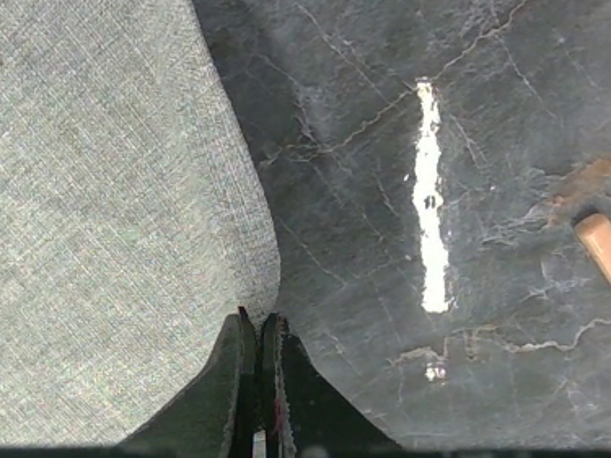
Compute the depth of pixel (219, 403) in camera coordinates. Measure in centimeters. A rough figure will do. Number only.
9
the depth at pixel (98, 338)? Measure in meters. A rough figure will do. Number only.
0.19
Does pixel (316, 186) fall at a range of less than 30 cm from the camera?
yes
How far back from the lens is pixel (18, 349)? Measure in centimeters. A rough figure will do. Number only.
19
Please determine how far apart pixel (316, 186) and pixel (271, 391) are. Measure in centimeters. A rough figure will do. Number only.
7
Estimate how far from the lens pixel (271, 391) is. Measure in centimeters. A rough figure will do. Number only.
10
